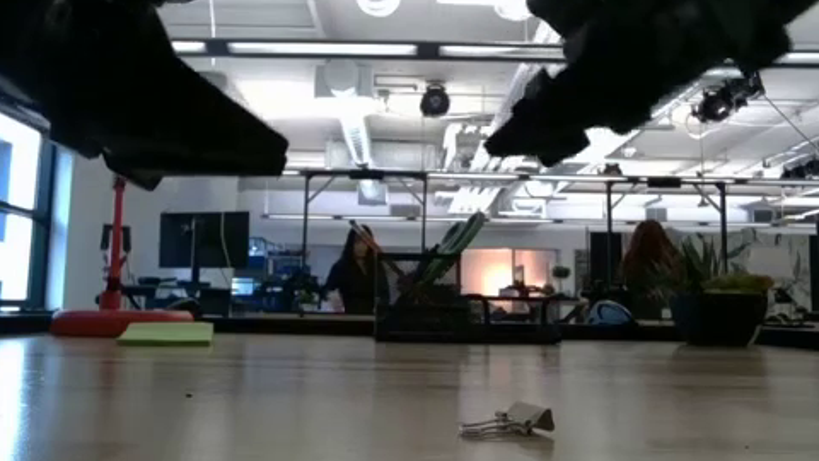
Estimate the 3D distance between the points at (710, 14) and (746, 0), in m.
0.128
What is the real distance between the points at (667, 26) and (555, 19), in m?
0.101
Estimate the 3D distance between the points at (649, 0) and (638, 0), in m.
0.039
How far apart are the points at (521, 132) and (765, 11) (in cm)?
19.7
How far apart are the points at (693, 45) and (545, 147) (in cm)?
9.7
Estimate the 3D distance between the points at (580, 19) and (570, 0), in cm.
1.4
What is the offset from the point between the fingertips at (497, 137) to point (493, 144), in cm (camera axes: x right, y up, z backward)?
0.0, -0.2, -1.1
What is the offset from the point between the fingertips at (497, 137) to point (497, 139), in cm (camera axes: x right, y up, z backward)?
0.2, 0.2, -1.2
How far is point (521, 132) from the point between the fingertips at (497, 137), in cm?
1.8
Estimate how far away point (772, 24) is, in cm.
36.8
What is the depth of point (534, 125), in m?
0.318
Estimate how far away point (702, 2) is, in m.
0.263
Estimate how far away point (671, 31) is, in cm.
29.3
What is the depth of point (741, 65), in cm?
39.5
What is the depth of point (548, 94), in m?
0.318
